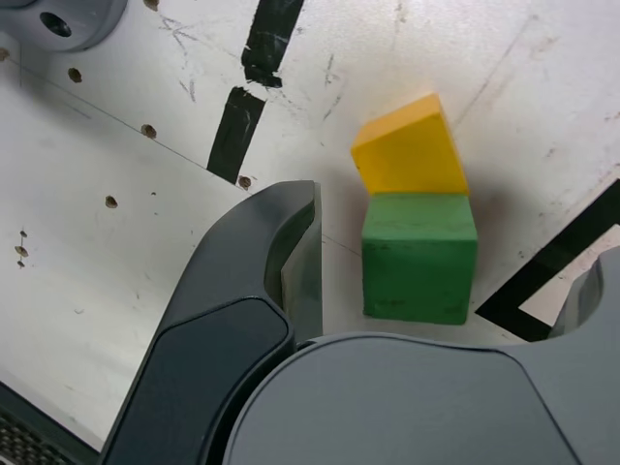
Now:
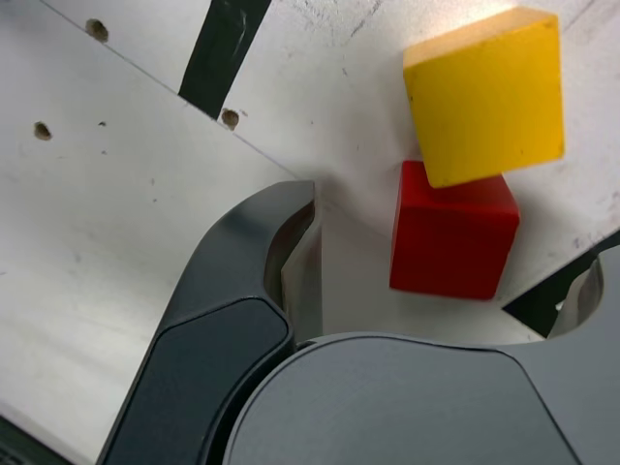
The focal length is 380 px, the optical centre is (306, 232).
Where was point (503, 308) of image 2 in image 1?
[476, 311]
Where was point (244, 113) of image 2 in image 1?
[254, 178]
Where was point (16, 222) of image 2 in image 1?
[91, 270]
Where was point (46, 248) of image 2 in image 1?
[113, 289]
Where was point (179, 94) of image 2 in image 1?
[207, 169]
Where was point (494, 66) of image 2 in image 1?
[407, 144]
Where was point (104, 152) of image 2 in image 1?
[155, 213]
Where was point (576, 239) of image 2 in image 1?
[520, 251]
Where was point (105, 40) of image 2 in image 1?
[154, 137]
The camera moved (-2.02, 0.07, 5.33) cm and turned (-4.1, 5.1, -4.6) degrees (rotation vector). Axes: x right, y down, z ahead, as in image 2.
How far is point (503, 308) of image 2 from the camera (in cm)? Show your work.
Match in image 1: (476, 311)
Lens distortion: small
With the camera's turn undone = (476, 311) rotated by (4.1, -5.1, 4.6) degrees = (430, 292)
Shift in x = 430 − 503 = -73 px
Pixels from centre = 430 − 306 = 124 px
Depth = (focal length × move right − pixels from centre × move ahead) / shift = (380 × (-2.02) − 124 × 5.33) / (-73) = (-767.6 − 660.92) / (-73) = -1428.52 / (-73) = 19.6 cm
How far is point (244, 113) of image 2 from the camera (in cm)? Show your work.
Match in image 1: (254, 178)
Lens distortion: small
With the camera's turn undone = (254, 178) rotated by (4.1, -5.1, 4.6) degrees = (224, 143)
Shift in y = 143 − 113 = 30 px
Pixels from centre = 143 − 232 = -89 px
Depth = (focal length × move down − pixels from centre × move ahead) / shift = (380 × 0.07 − (-89) × 5.33) / 30 = (26.6 − (-474.37)) / 30 = 500.97 / 30 = 16.7 cm
